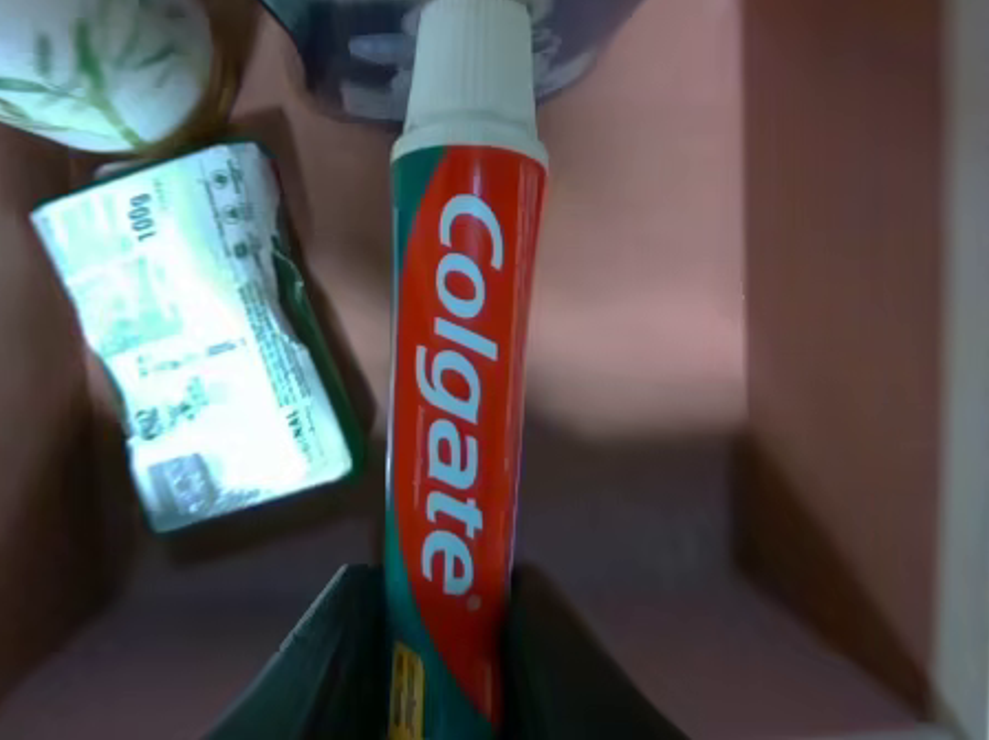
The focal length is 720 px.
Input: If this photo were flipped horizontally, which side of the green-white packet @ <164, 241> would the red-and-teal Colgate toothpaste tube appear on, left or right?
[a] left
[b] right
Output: a
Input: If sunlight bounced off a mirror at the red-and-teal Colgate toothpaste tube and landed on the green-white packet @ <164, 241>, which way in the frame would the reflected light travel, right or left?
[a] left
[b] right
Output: a
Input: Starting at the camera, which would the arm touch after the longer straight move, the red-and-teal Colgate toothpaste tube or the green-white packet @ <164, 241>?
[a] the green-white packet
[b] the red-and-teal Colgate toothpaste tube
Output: a
